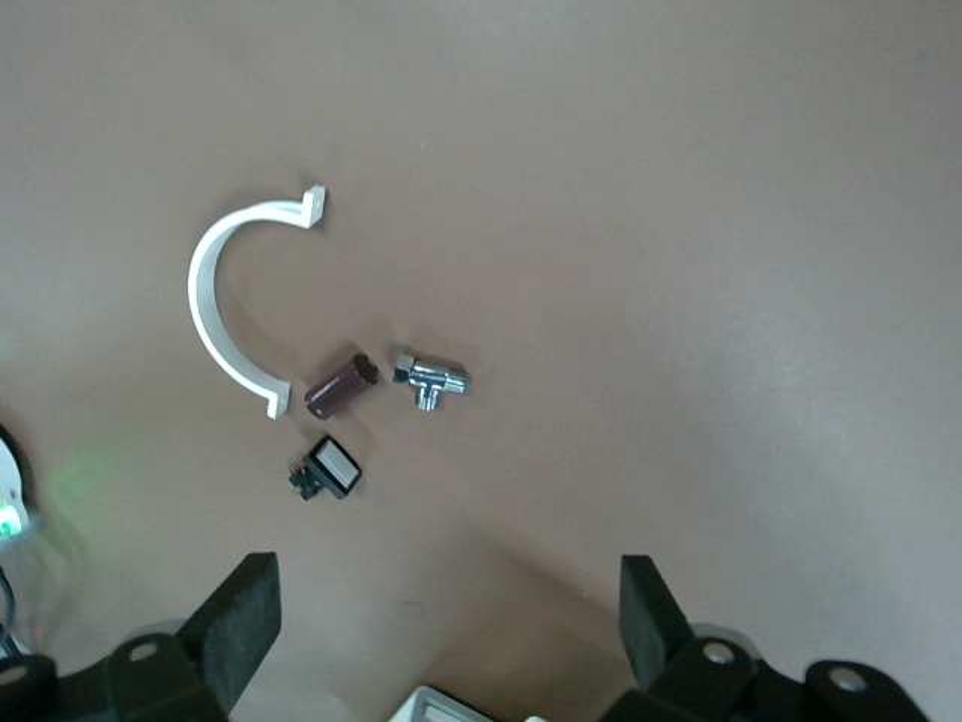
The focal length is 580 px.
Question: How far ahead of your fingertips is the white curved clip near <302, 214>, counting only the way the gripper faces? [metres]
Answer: 0.277 m

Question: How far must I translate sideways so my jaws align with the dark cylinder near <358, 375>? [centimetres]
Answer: left 9.3 cm

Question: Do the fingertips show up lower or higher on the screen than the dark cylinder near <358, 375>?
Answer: lower

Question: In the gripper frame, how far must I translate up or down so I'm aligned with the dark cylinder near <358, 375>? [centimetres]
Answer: up 2.9 cm

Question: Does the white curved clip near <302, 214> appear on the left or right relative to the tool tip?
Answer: left

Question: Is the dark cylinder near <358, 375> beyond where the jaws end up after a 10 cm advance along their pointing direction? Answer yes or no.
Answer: yes

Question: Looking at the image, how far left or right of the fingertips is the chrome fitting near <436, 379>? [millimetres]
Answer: left 30 mm

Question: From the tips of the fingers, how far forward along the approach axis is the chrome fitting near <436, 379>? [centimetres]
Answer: 31.0 cm

